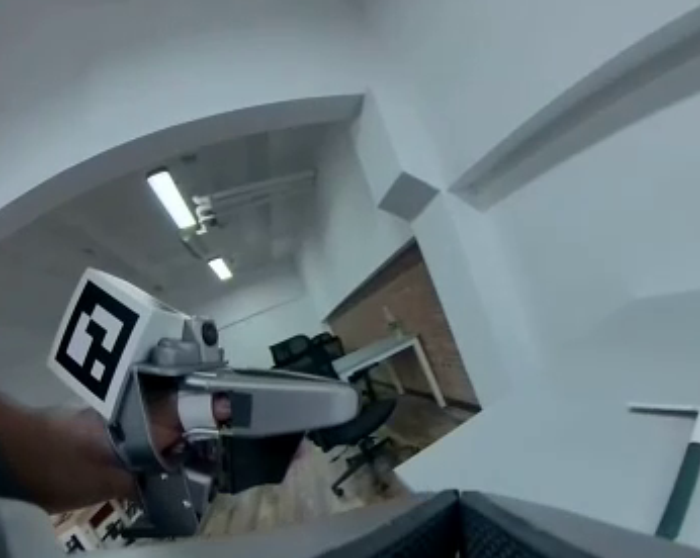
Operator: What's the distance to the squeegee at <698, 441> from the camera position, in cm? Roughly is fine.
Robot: 16 cm.
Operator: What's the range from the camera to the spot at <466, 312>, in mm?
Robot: 1547 mm.
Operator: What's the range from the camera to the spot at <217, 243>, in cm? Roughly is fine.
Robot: 536 cm.
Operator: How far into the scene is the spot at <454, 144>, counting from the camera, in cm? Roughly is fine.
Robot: 133 cm.
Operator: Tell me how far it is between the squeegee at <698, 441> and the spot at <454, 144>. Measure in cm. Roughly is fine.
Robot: 142 cm.
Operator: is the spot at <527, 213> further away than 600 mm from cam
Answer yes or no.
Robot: Yes.
